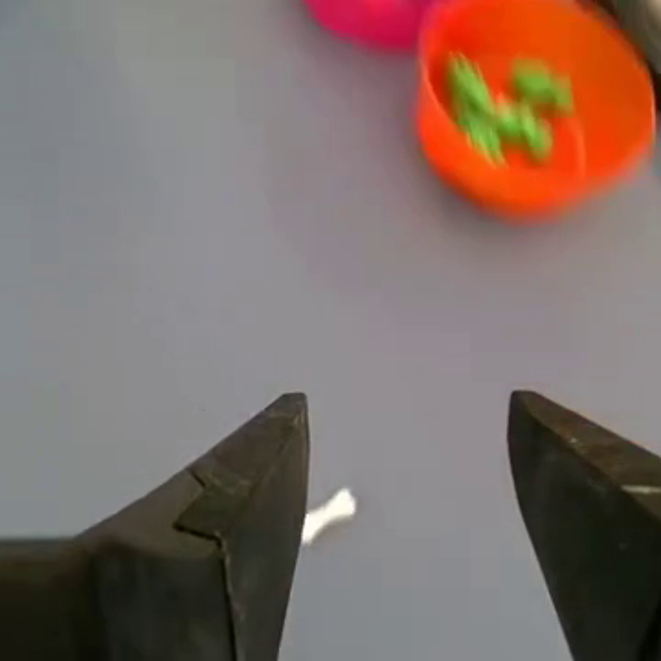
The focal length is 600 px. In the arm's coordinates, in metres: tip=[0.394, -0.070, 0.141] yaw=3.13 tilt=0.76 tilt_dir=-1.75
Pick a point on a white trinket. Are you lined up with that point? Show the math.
White trinket: pixel (329, 515)
Going straight down, the gripper lands at: (319, 505)
Gap right in the picture ≈ 0.004 m
Gap up in the picture ≈ -0.003 m
Picture right, in the arm's axes = (cos(yaw), sin(yaw)) = (cos(3.13), sin(3.13)) = (-1.000, 0.012)
Picture up, in the arm's axes = (-sin(yaw), cos(yaw)) = (-0.012, -1.000)
Move = gap right · picture right + gap up · picture up = 0.004 · (-1.000, 0.012) + (-0.003) · (-0.012, -1.000) = (-0.004, 0.003) m
Goal = tip + move = (0.394, -0.070) + (-0.004, 0.003) = (0.390, -0.067) m
Distance to move = √((-0.004)² + 0.003²) = 0.005 m
Lined up (within 0.02 m)? 0.005 < 0.02, so yes
